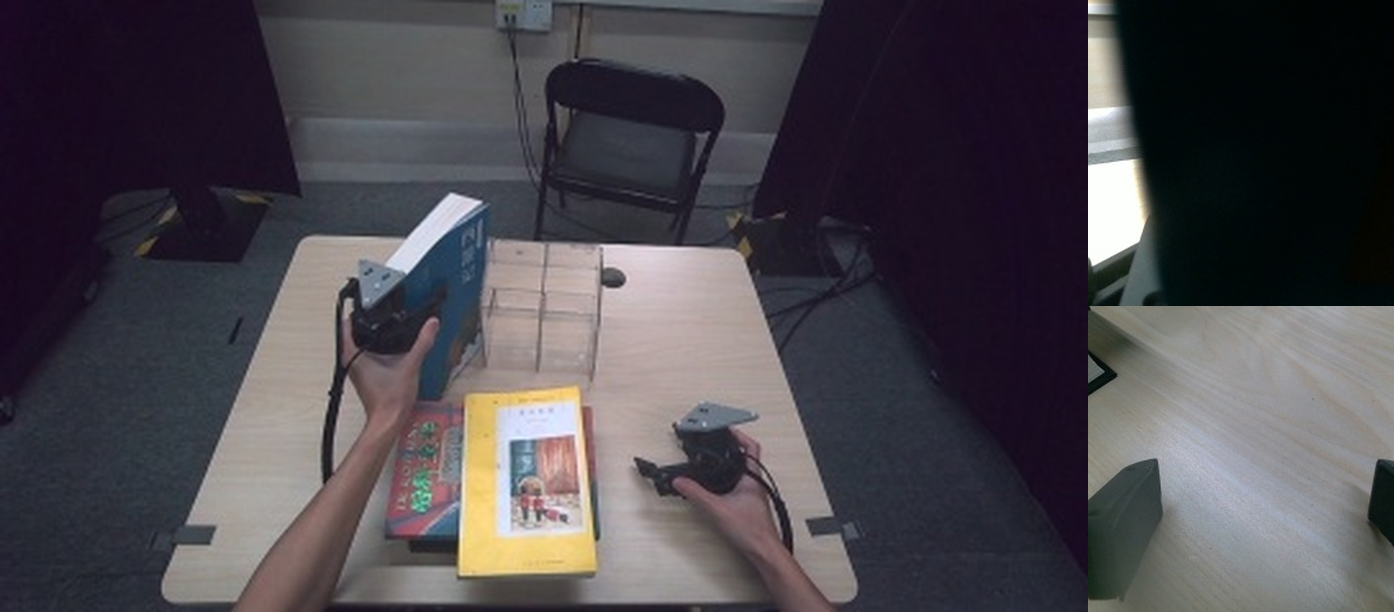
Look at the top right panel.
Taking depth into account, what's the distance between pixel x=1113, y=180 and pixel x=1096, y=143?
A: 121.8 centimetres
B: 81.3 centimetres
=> A
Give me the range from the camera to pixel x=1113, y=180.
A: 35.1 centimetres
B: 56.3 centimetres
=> A
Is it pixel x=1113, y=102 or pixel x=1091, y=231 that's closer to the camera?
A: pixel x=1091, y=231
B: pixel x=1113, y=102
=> A
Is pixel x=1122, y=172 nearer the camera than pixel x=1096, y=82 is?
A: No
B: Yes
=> B
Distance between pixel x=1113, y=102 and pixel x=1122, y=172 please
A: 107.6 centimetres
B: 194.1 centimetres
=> A
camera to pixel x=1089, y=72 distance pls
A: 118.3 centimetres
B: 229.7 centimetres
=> A
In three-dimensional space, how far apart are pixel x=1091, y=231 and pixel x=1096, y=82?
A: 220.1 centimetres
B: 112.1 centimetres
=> B
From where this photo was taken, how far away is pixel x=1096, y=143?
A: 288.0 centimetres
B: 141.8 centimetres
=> B
